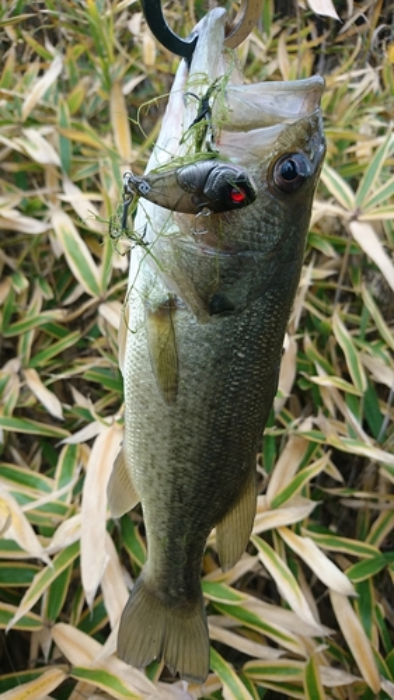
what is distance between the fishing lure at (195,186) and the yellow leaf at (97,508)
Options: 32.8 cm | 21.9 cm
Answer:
32.8 cm
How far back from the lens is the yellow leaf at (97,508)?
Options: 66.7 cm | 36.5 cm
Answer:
66.7 cm
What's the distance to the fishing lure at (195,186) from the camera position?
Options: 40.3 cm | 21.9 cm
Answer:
40.3 cm
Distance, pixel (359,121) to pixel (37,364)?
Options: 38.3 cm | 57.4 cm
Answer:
38.3 cm
